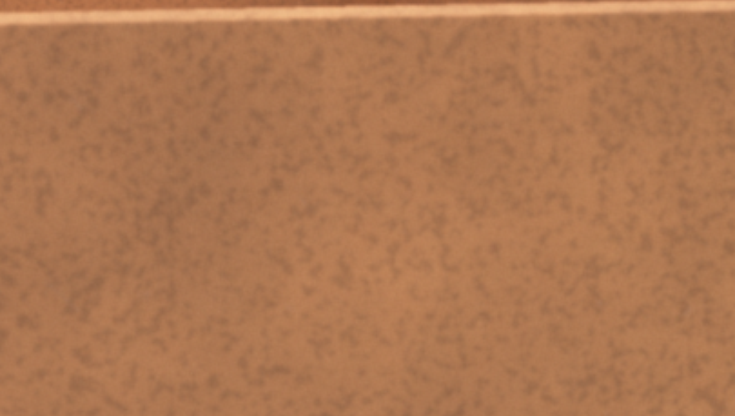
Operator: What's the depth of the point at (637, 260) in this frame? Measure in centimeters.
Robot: 26.1
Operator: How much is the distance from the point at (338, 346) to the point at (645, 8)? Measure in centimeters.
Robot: 7.1
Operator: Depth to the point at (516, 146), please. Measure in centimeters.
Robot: 25.3
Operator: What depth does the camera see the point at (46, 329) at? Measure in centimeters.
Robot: 24.6
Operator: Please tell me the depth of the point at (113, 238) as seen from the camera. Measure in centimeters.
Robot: 24.5
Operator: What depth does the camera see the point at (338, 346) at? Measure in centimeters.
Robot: 25.5
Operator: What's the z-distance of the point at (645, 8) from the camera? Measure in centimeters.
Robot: 25.6
